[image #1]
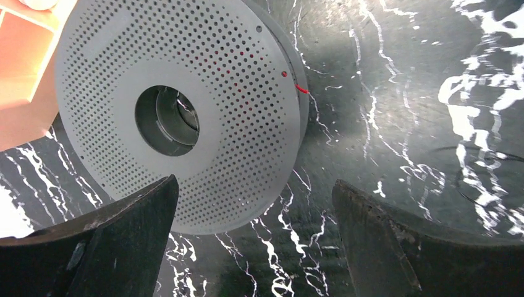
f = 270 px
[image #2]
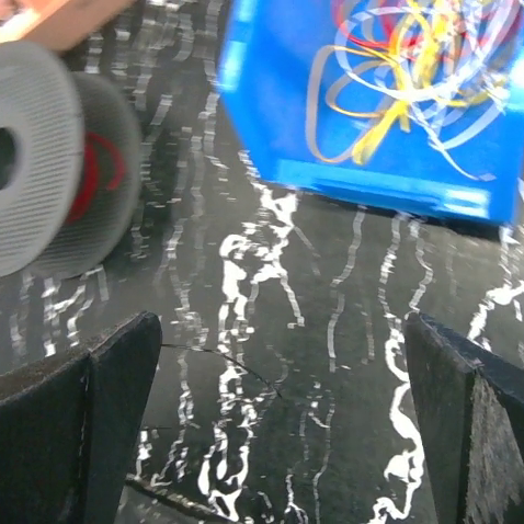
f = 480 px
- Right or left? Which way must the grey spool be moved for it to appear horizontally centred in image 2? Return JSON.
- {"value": "right"}
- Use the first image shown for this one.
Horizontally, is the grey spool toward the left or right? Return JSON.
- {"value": "left"}
